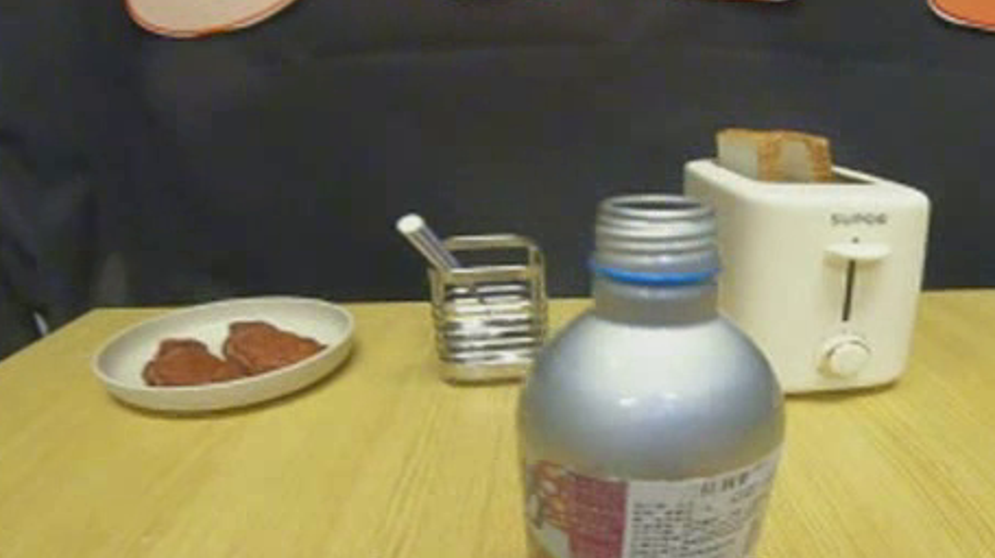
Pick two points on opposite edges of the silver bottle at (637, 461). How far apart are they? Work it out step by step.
Actual size: about 6.7 cm
Edge pixels: (519, 459), (776, 464)
Size in pixels = sqrt((776 - 519)^2 + (464 - 459)^2) = 257 px
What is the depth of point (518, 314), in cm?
51.3
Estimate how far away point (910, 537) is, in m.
0.309
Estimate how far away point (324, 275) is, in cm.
90.0
